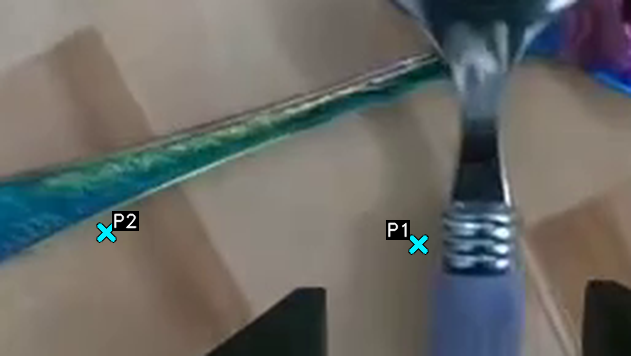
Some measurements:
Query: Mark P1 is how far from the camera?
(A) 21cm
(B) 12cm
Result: B
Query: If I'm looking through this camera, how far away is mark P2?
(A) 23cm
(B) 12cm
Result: B
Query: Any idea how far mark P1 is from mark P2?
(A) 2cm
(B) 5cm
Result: B
